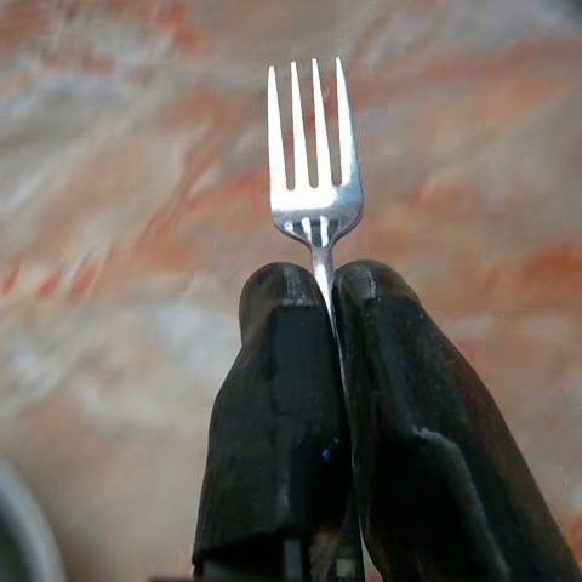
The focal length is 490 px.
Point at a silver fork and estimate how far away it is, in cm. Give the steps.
Location: (315, 215)
Opposite edges: (270, 191), (362, 188)
Span in the image = sqrt((362 - 270)**2 + (191 - 188)**2) = 92 px
Actual span ~ 2.2 cm
Distance from the camera = focal length * actual span / span in the image = 490 * 2.2 / 92 = 11.7 cm
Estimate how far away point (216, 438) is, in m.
0.06
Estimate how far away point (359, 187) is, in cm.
11.9
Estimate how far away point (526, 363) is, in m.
0.20
